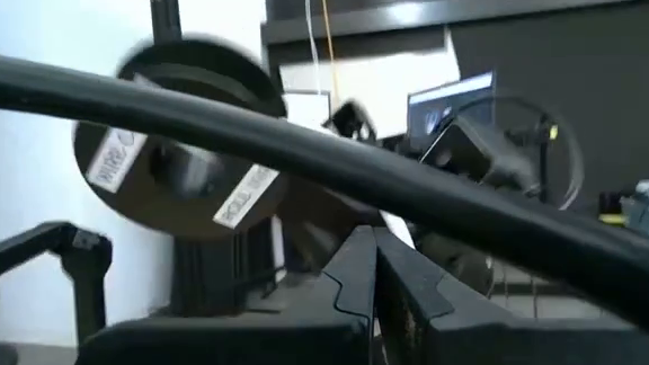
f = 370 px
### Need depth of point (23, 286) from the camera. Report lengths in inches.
97.8 inches from the camera.

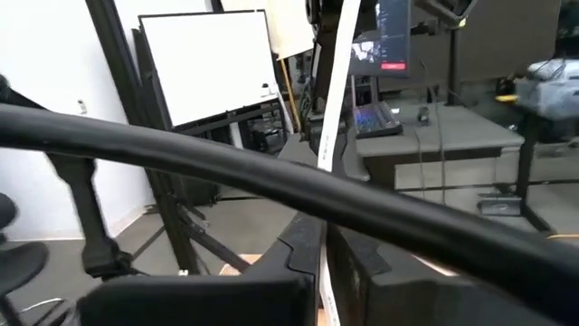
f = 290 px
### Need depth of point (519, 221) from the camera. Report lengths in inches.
80.3 inches from the camera.

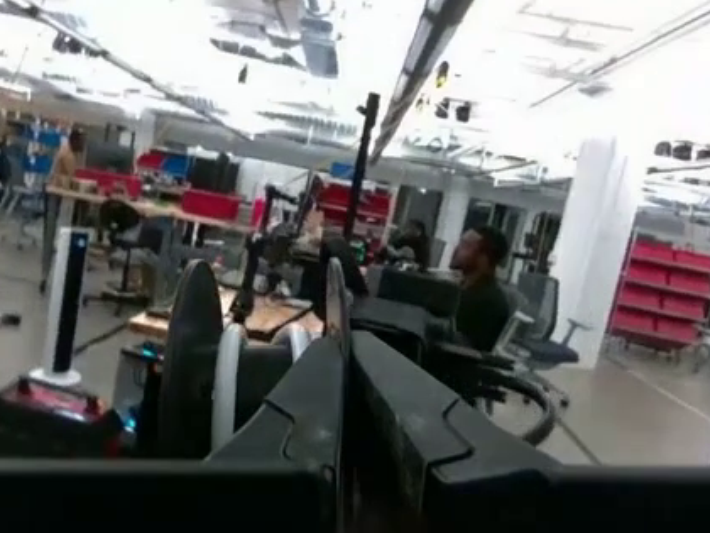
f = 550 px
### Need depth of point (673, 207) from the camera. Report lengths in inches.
215.3 inches from the camera.

